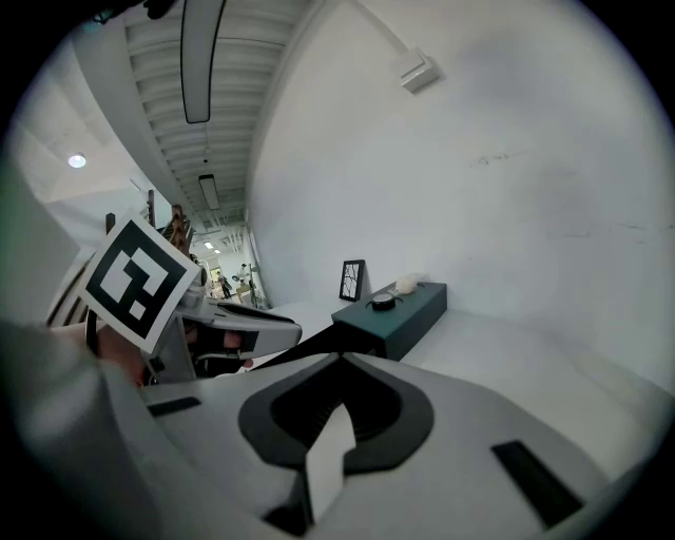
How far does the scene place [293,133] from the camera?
693 millimetres

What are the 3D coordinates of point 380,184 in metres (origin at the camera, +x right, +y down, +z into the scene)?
(0.113, -0.252, 0.409)

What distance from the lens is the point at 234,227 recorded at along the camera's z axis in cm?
305.8

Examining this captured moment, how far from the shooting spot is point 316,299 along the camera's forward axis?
99.3 cm

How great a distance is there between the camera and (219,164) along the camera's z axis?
1644mm

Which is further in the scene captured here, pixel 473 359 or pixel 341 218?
pixel 341 218

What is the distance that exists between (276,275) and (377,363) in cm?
184.8

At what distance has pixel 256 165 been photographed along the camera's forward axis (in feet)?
4.724

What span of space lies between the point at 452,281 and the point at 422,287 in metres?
0.073

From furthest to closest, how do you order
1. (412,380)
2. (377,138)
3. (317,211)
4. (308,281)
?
(308,281) > (317,211) > (377,138) > (412,380)

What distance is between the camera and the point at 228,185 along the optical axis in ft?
7.178

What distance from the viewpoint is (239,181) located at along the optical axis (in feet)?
7.328

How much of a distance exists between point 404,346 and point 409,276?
166 millimetres

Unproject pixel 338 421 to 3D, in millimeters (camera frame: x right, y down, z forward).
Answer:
(-2, 191, 162)

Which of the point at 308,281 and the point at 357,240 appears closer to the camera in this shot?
the point at 357,240

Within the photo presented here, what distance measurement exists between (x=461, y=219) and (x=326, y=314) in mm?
464

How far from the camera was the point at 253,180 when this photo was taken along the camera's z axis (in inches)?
66.84

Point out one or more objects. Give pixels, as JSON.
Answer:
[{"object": "white strip", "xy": [324, 463]}]
